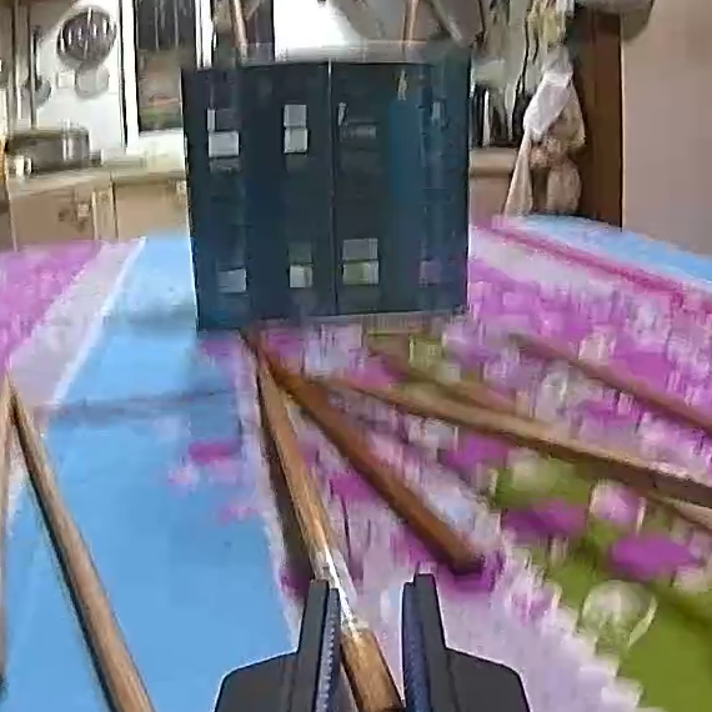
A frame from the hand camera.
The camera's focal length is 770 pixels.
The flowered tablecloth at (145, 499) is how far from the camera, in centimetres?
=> 21.6 centimetres
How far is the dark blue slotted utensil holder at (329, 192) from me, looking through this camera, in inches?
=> 14.4 inches
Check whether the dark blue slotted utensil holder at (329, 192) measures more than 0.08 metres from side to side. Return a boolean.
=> true
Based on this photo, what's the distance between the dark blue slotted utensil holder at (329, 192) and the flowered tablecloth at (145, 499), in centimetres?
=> 20.3 centimetres
